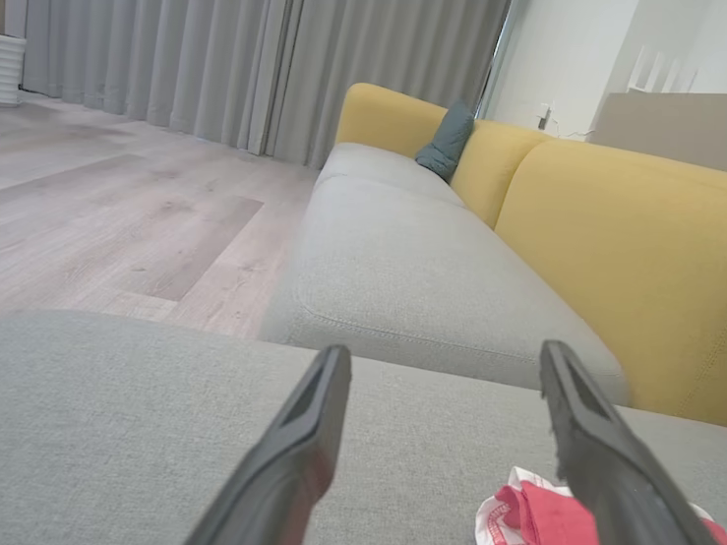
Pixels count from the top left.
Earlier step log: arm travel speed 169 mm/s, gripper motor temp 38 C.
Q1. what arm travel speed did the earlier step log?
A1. The logged arm travel speed was 169 mm/s.

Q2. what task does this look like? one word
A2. Tidying

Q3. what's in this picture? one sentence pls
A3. A wrist-camera view of a grey and yellow sofa with a red and white cloth-like item near the gripper, with a wood-look floor and grey curtains behind.

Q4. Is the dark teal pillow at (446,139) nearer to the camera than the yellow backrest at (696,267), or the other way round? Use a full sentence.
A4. Comparing how far the yellow backrest at (696,267) and the dark teal pillow at (446,139) are from the camera, the nearer is the yellow backrest.

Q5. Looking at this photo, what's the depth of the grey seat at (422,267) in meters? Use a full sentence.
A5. The range from the camera to the grey seat at (422,267) is 0.82 metres.

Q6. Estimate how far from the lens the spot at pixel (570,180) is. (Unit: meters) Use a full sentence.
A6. In camera coordinates, the spot at pixel (570,180) has a depth of 1.19 metres.

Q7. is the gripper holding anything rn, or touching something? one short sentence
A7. The jaws are open with nothing held between them, though the right one overlaps a red and white item in view and I can't tell if it's touching.

